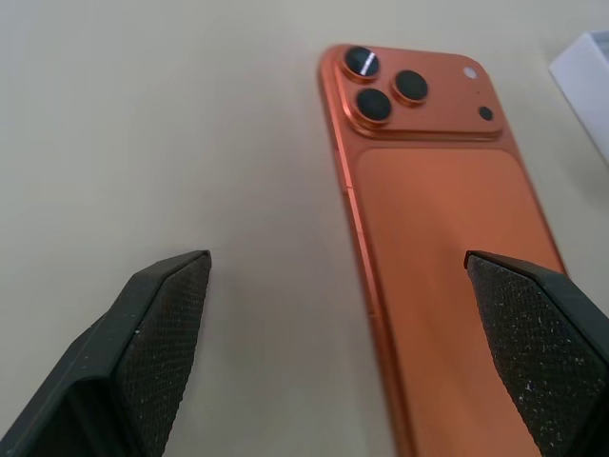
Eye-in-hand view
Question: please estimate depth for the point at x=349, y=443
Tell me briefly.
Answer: That's 97 mm.

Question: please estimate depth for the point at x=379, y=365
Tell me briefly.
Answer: That's 107 mm.

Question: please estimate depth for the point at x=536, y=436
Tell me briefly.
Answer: That's 69 mm.

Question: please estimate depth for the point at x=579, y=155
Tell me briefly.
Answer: That's 172 mm.

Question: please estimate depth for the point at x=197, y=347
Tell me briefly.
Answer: That's 96 mm.

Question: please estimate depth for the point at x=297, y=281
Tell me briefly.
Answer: That's 110 mm.

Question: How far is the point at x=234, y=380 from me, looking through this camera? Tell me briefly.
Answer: Looks like 95 mm.

